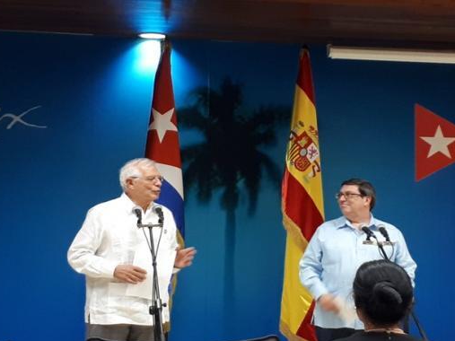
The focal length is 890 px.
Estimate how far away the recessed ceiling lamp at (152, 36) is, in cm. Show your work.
Opposite edges: (138, 35), (166, 36)
Physical size ≈ 19.9 cm
Size in pixels = sqrt((166 - 138)^2 + (36 - 35)^2) = 28 px
Depth = focal length * physical size / size in pixels = 890 * 19.9 / 28 = 632.5 cm
